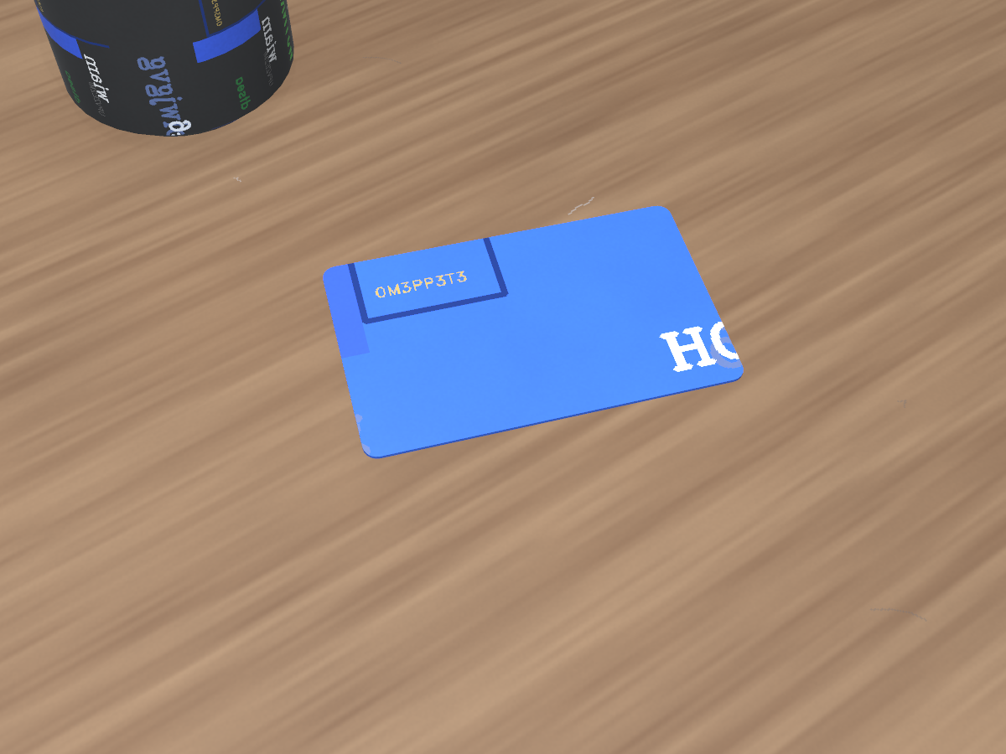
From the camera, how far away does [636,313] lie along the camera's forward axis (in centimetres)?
27.3

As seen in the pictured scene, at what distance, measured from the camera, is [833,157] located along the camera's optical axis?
0.30 metres

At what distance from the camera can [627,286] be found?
10.94 inches

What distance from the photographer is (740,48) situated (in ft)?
1.08

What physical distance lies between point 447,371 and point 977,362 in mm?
119

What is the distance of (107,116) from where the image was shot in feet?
0.97

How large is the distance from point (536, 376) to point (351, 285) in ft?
0.16

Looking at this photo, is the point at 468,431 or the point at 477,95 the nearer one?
the point at 468,431

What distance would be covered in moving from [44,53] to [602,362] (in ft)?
0.59

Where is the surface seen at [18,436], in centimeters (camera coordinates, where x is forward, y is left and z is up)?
(25.3, 10.3, -1.3)

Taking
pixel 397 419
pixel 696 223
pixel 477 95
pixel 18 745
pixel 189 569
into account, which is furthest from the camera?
pixel 477 95

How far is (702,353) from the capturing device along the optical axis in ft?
0.88

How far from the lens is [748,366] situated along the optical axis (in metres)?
0.27

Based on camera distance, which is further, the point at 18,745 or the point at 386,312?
the point at 386,312

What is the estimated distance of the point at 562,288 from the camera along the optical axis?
27.7 centimetres

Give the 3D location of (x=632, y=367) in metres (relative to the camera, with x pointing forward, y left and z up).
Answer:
(0.264, -0.029, 0.002)

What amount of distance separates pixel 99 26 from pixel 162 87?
0.066ft
